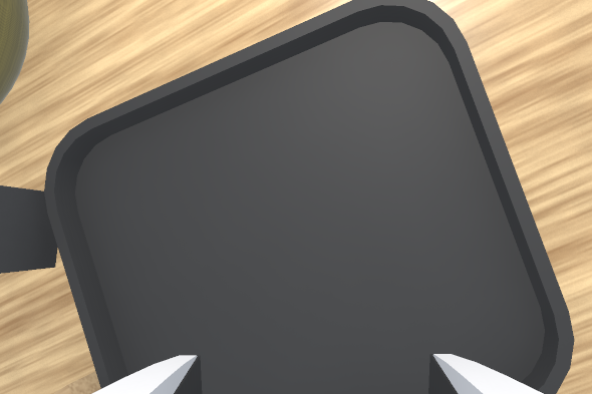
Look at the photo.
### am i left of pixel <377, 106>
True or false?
true

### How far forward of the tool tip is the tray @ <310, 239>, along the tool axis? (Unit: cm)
10.6cm or so.

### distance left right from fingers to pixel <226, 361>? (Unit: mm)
Best guess: 52mm left.

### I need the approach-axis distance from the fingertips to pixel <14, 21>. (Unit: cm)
About 11.1cm along the axis.

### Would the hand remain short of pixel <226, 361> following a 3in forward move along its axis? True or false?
true

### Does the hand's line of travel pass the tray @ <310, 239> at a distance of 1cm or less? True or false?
false

